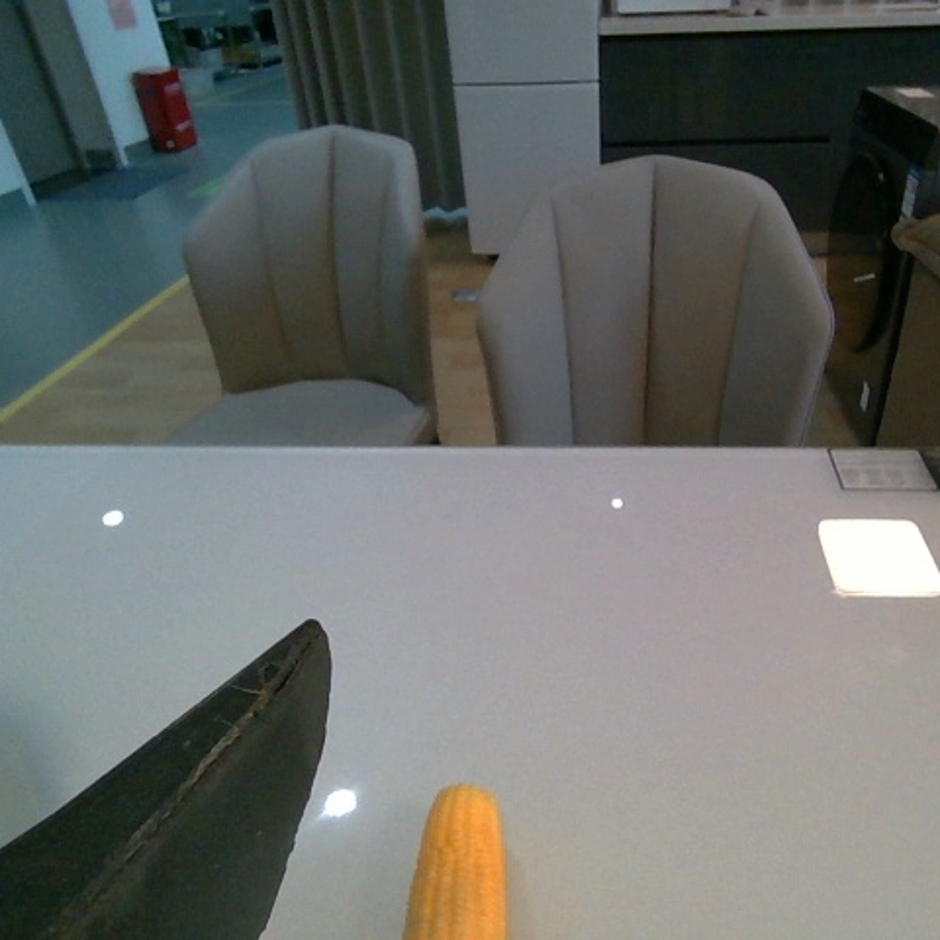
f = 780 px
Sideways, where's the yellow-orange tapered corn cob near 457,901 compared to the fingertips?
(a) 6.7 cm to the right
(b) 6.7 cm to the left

(b) 6.7 cm to the left

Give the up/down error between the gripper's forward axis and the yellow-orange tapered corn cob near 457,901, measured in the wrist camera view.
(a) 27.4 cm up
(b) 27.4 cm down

(b) 27.4 cm down

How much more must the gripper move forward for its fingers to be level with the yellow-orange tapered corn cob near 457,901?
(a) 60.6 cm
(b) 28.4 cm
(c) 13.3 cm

(c) 13.3 cm

